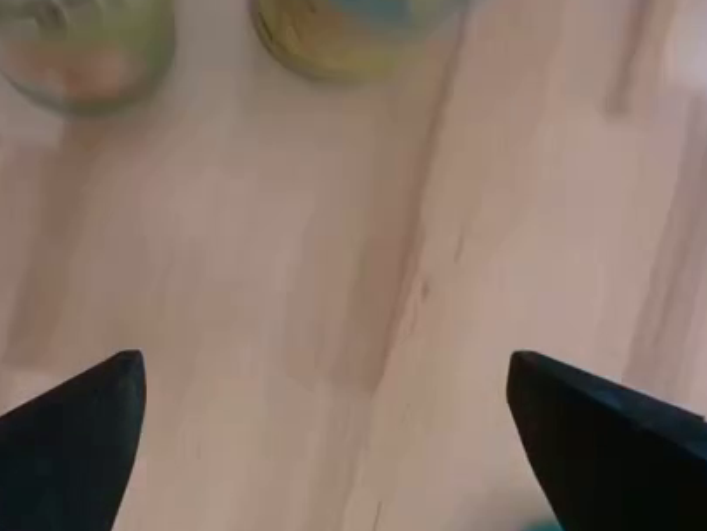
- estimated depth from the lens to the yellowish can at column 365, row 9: 162 mm
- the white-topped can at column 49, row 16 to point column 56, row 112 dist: 84 mm
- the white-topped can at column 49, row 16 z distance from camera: 116 mm
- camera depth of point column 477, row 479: 242 mm
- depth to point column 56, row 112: 190 mm
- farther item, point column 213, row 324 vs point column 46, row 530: point column 213, row 324
